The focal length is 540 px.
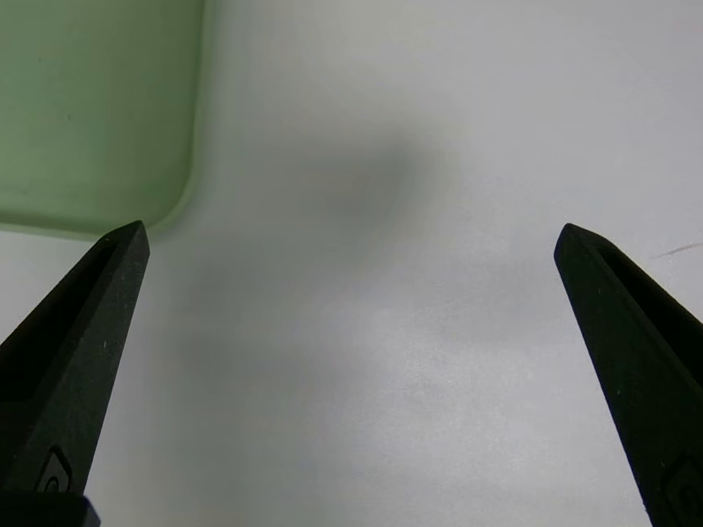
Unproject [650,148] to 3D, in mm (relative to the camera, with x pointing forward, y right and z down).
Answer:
(233, 124, -48)

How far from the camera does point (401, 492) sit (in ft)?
0.78

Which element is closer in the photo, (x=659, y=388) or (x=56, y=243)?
(x=659, y=388)

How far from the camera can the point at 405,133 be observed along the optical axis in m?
0.23

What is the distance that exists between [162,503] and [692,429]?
21.8 cm

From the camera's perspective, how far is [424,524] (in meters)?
0.24

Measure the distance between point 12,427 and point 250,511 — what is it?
0.19m

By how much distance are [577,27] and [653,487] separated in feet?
0.64

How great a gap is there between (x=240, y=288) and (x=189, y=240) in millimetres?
30

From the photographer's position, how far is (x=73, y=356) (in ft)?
0.27

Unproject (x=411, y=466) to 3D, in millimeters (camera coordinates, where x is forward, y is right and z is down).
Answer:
(236, 25, 89)

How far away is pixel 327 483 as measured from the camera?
235 mm

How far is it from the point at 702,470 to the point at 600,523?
7.41 inches

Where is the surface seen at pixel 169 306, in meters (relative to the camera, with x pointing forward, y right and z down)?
(0.226, -0.080, 0.019)

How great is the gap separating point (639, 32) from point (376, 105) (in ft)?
0.37

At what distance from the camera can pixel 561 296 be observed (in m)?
0.23

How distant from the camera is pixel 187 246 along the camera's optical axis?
0.737 ft

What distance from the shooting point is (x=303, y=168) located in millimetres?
226

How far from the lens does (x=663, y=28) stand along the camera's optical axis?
0.23 meters

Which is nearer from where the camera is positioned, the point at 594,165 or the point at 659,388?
the point at 659,388
